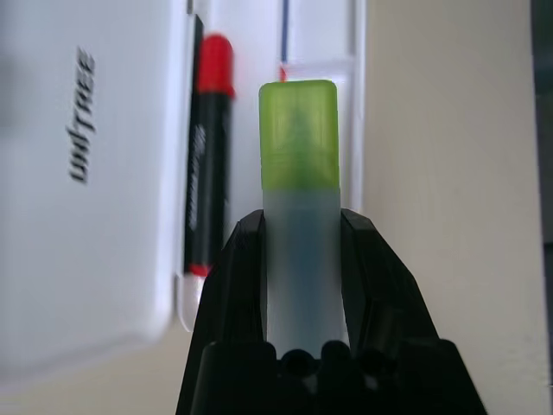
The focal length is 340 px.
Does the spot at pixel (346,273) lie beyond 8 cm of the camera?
yes
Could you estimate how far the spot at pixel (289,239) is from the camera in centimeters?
11.0 cm from the camera.
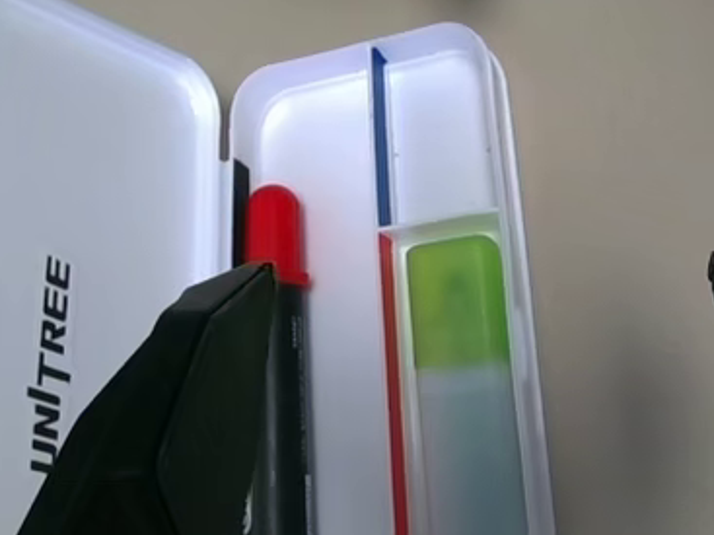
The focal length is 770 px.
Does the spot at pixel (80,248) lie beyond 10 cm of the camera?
yes
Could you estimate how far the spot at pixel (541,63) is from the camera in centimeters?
22.7 cm from the camera.
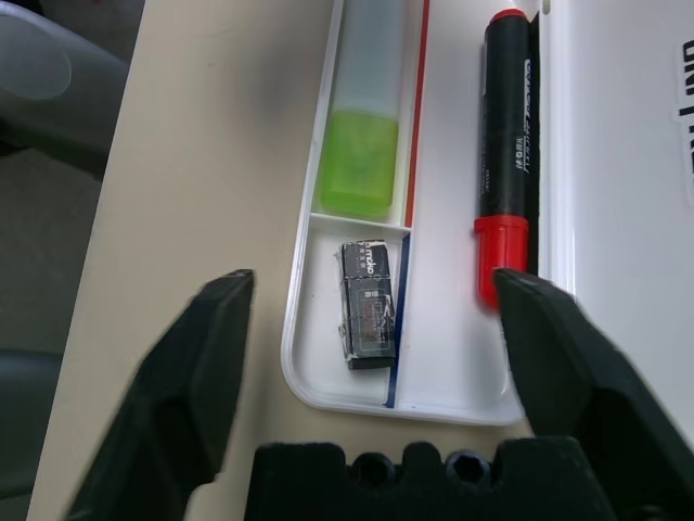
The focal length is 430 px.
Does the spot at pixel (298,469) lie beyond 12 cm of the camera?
no
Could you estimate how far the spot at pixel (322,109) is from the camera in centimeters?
16.5 cm from the camera.
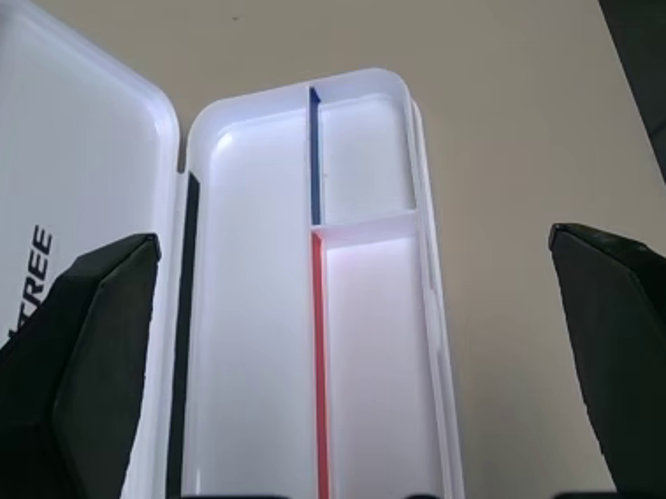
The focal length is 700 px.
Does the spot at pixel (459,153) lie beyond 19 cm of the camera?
yes
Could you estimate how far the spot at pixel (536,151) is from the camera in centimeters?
23.6 cm from the camera.
